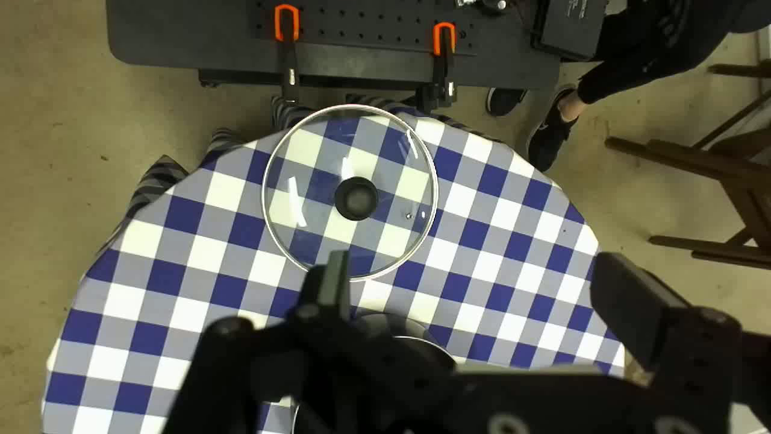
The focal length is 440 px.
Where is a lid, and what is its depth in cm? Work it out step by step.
Location: (349, 182)
Opposite edges: (266, 171), (435, 210)
Size in pixels = √((435 - 266)² + (210 - 171)²) = 173 px
True size ≈ 24.4 cm
Depth = focal length · true size / size in pixels = 440 · 24.4 / 173 = 62.1 cm
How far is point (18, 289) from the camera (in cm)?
125.3
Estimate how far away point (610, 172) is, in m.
1.657
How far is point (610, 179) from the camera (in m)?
1.663
